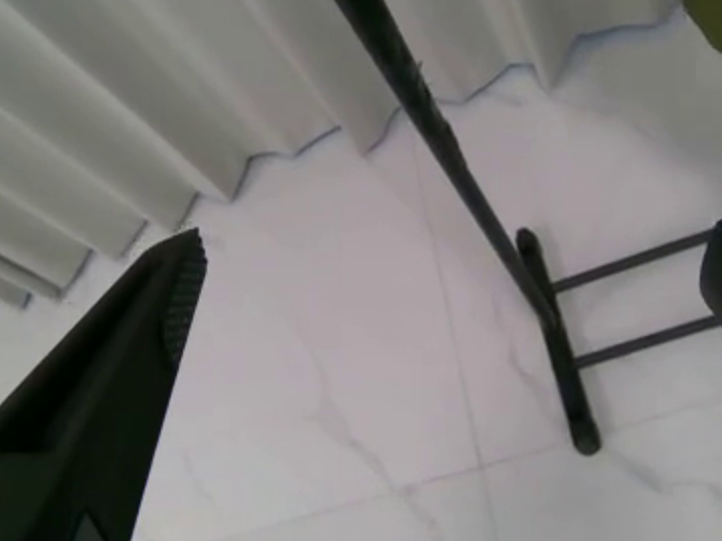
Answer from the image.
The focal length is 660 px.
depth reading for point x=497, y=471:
3.3 ft.
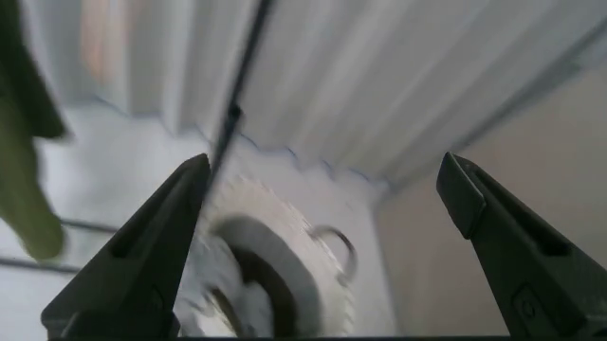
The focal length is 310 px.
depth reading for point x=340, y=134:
4.4 ft.
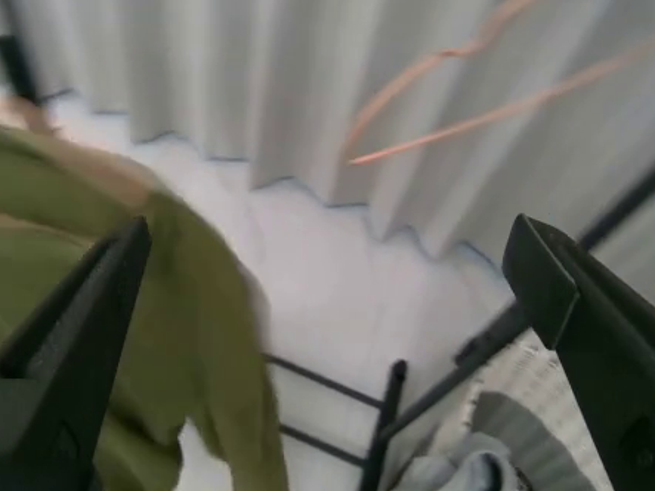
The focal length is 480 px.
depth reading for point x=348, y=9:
3.3 ft.
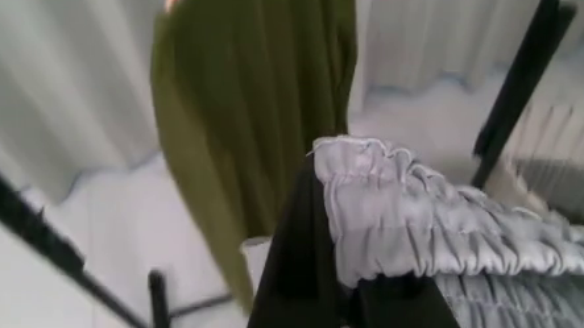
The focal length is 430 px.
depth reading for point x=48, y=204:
4.2 ft.
